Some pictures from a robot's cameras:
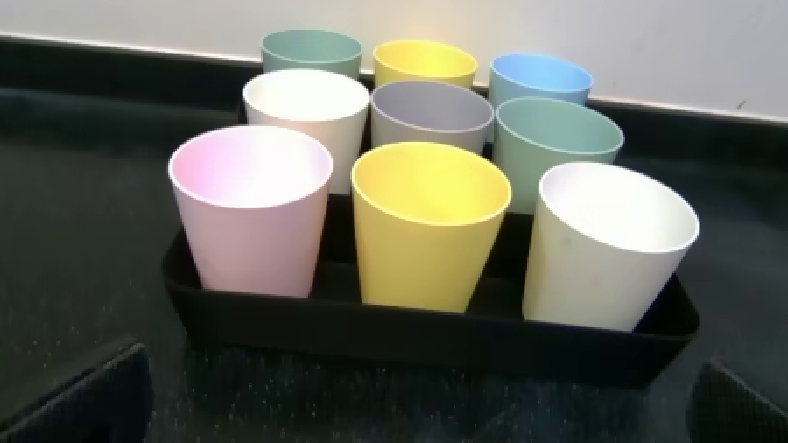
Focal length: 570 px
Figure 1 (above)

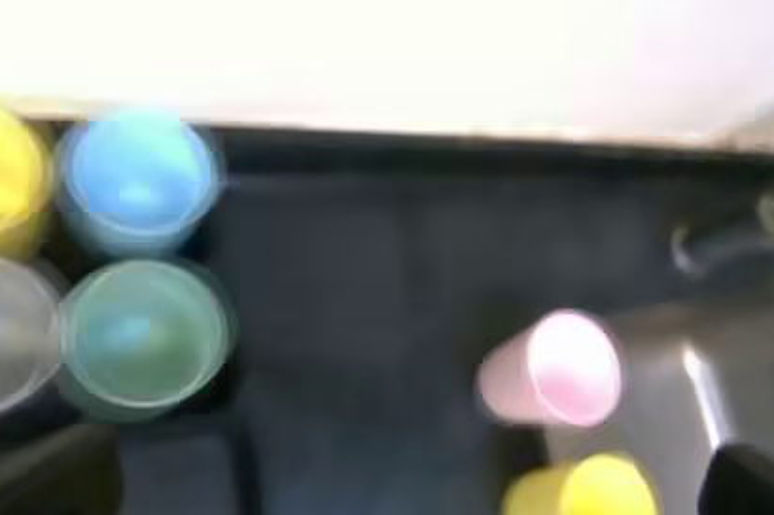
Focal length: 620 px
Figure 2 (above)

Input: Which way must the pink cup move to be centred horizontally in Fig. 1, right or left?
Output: Right
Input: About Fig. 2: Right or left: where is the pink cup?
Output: Right
